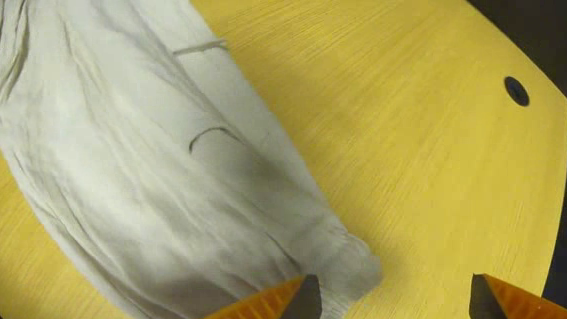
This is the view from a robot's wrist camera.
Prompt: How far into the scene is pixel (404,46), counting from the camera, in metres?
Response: 0.339 metres.

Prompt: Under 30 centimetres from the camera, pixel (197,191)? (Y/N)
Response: Y.

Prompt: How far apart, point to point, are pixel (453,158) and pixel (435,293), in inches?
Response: 6.0 inches.

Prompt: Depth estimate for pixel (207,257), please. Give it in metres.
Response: 0.190 metres.

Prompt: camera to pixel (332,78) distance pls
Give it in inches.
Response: 11.4 inches.

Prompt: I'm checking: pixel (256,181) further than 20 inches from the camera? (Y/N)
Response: N.

